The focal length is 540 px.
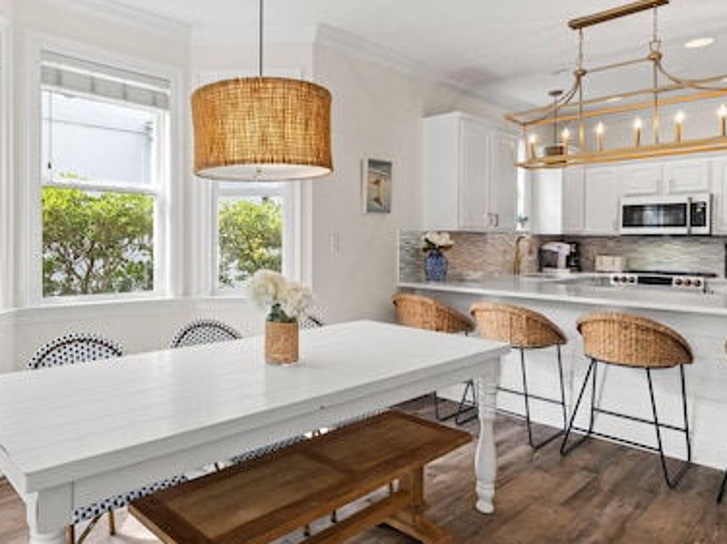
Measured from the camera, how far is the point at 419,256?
4.71 meters

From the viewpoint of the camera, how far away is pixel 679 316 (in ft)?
11.6

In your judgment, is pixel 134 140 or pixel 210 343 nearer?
pixel 210 343

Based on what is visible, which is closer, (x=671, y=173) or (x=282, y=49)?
(x=282, y=49)

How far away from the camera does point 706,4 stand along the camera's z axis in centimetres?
357

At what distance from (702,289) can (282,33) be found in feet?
15.4

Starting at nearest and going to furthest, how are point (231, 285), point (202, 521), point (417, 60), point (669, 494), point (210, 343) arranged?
point (202, 521), point (210, 343), point (669, 494), point (231, 285), point (417, 60)

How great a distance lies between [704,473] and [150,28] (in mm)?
4191

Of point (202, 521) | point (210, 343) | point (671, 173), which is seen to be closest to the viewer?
point (202, 521)

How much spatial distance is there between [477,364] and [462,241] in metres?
3.05

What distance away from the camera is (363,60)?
403 centimetres

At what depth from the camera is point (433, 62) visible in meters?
4.47

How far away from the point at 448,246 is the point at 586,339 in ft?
4.78

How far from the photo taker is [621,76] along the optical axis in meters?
5.09

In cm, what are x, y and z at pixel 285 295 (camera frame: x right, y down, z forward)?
(-30, 8, 200)

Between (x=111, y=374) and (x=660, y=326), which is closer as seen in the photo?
(x=111, y=374)

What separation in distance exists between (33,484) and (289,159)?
3.83 ft

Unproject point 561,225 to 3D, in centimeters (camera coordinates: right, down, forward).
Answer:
(212, -54, 649)

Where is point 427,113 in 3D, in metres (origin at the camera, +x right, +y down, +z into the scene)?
(0.51, -1.38, 4.75)

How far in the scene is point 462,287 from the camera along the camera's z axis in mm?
4273

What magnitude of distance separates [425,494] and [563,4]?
2955 millimetres

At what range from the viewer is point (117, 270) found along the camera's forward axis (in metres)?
3.23

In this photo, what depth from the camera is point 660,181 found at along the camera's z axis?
6.03 meters
